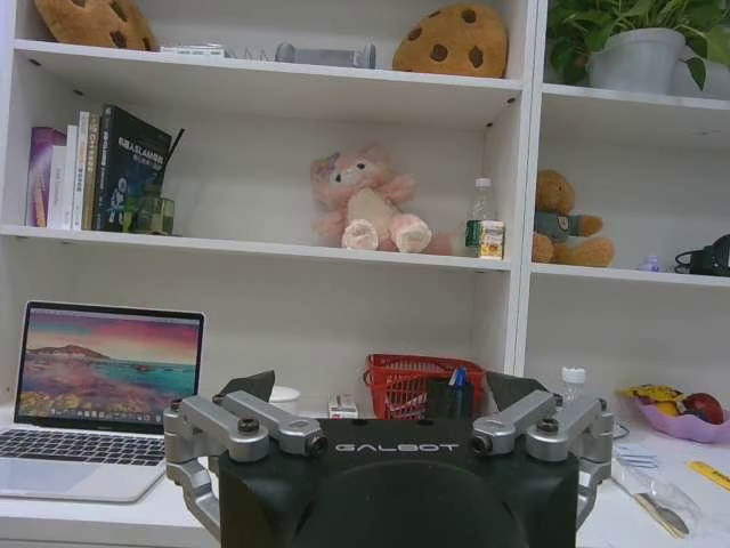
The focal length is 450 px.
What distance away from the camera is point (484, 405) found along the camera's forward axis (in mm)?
935

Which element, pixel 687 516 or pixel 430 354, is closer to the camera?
pixel 687 516

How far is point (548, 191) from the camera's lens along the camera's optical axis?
981 mm

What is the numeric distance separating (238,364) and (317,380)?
192mm

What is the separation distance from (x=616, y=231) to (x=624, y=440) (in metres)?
0.494

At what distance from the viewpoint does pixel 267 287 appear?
1.072m

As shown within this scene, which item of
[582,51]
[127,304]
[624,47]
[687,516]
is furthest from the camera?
[127,304]

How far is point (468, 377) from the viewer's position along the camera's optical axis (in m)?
0.906

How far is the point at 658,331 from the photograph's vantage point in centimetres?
110.1

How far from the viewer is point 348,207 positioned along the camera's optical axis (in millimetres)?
992

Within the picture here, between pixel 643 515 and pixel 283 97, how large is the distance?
3.164ft

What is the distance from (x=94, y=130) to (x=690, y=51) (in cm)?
129.4

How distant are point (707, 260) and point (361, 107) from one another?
0.822m

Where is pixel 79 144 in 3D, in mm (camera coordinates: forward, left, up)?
(878, 556, 265)

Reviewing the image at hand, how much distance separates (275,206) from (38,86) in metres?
0.527

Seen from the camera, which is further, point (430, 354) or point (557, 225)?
point (430, 354)

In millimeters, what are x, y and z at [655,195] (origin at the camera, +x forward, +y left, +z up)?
(1101, -735, 204)

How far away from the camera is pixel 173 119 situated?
1.066 meters

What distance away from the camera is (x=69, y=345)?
2.430 ft

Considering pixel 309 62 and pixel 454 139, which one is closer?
pixel 309 62

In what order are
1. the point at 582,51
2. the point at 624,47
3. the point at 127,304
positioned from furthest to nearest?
the point at 127,304, the point at 582,51, the point at 624,47

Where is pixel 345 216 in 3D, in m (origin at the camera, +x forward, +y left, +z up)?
(0.997, 0.032, 0.137)

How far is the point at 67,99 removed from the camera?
0.984 metres
